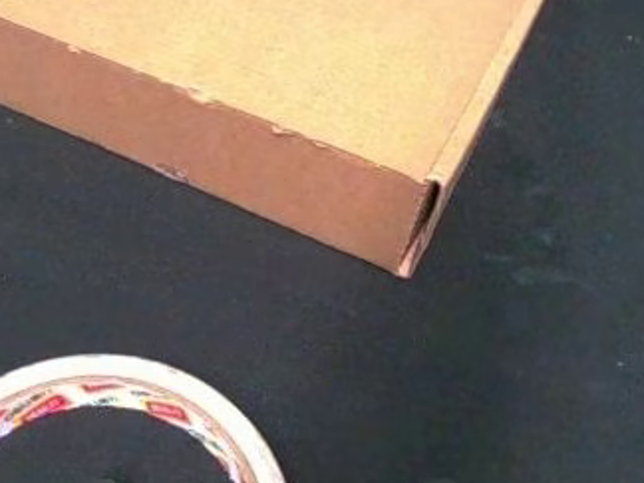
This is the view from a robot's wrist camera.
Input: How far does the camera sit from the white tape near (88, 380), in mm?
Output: I'd say 188 millimetres.
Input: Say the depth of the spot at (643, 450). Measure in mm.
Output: The spot at (643, 450) sits about 205 millimetres away.
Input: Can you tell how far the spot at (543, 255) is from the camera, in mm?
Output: Close to 242 millimetres.
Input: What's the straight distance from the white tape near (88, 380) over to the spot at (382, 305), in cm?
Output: It comes to 8.4 centimetres.
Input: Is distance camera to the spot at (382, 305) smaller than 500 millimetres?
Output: Yes
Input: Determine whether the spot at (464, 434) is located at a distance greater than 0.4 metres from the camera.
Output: No
